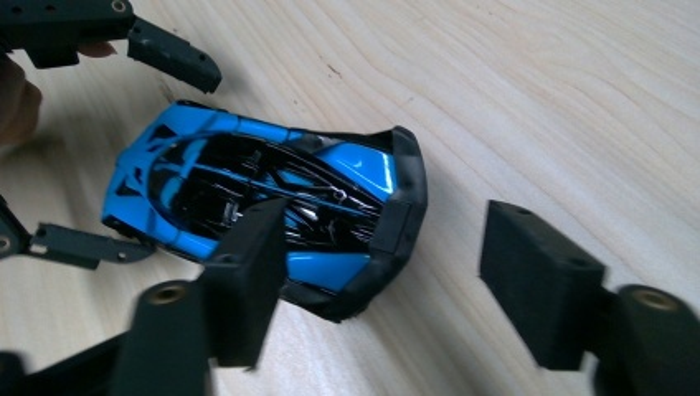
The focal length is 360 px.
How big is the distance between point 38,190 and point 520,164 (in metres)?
0.28

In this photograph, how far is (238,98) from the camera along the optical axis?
0.686 ft

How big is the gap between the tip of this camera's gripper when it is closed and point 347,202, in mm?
25

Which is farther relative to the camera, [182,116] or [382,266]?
[182,116]

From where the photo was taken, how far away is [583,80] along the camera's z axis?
0.16 metres

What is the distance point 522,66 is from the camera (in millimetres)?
170

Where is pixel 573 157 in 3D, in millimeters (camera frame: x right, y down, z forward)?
(93, -17, 146)

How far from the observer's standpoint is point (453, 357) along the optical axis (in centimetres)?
12.9

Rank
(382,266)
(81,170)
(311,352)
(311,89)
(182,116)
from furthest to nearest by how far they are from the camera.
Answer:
(81,170), (311,89), (182,116), (311,352), (382,266)

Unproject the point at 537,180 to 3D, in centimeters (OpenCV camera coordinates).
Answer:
(7.7, -0.8, 14.6)

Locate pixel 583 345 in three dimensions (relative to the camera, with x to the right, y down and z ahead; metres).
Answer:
(0.046, 0.029, 0.069)

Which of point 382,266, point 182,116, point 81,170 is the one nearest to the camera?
point 382,266

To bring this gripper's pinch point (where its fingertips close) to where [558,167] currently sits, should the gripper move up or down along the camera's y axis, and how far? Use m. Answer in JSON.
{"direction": "up", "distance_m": 0.021}

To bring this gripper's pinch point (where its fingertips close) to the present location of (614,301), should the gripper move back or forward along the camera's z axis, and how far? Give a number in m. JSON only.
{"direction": "back", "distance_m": 0.048}

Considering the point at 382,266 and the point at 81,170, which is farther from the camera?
the point at 81,170

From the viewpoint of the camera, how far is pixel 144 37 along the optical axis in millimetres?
165

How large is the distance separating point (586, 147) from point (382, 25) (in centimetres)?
12.5

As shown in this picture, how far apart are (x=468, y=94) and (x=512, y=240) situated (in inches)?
4.24

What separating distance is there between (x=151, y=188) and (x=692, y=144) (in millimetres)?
219

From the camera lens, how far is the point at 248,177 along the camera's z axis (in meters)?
0.15

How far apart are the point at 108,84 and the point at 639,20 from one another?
0.31 metres

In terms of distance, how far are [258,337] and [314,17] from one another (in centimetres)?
20.5

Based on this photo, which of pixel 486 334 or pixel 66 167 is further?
pixel 66 167

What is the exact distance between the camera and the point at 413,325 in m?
0.14

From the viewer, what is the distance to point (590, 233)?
133mm

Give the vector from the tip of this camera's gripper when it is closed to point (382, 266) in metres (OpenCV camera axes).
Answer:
(0.002, 0.015, 0.009)

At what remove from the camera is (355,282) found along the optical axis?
123mm
